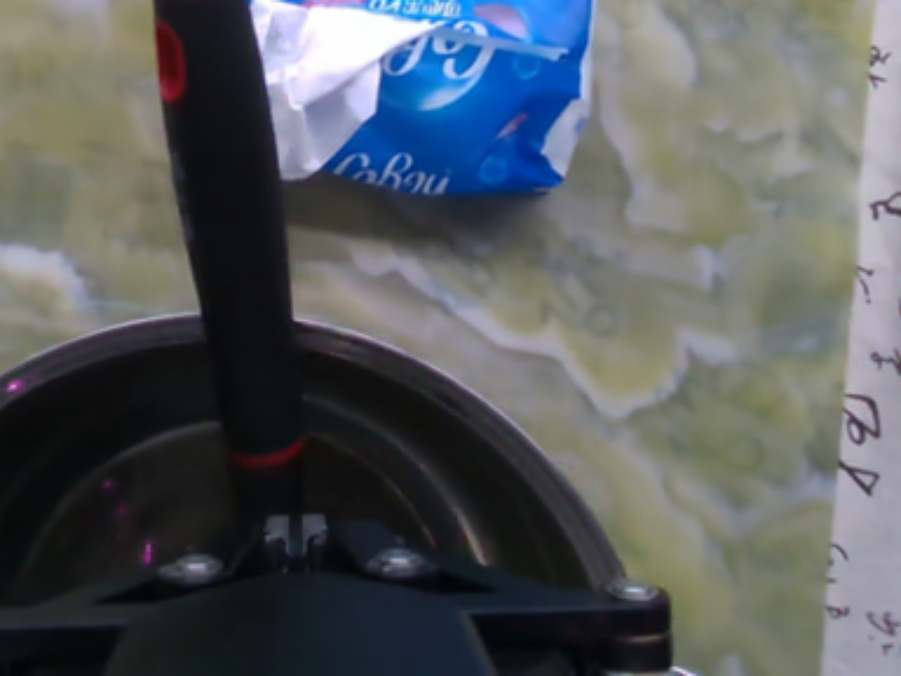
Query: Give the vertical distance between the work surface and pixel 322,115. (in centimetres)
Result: 5.0 cm
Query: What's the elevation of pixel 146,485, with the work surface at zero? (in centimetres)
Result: 2.0 cm
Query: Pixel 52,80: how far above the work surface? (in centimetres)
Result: 0.0 cm
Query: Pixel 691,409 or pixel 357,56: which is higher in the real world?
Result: pixel 357,56
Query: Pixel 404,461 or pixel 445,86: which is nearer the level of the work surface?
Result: pixel 445,86
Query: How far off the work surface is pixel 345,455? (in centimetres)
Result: 6.9 cm
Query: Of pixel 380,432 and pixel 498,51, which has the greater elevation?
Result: pixel 380,432
